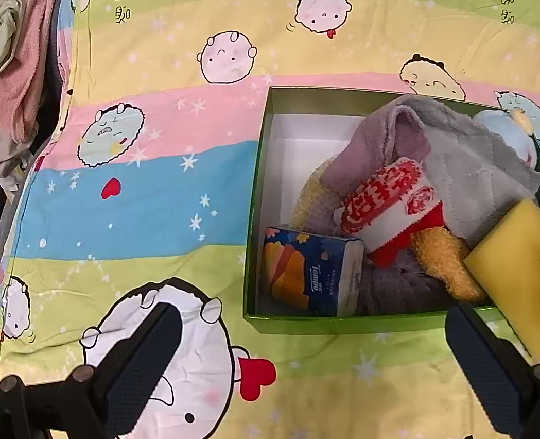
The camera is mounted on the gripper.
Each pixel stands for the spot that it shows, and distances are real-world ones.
- Say how far the spot at pixel (x=159, y=80) is from the spot at pixel (x=261, y=379).
- Just about 387 mm.
- The spot at pixel (x=477, y=352) to the spot at pixel (x=180, y=369), how far?
- Straight line: 226 mm.
- depth check: the spot at pixel (x=520, y=58) beyond the spot at pixel (x=204, y=243)? True or false?
- True.
- is the spot at pixel (x=98, y=217) nearer to camera compared to the spot at pixel (x=477, y=352)
True or false?
- False.
- Kindly provide the distance between the spot at pixel (x=98, y=217) and the spot at pixel (x=520, y=58).
- I get 647 mm.
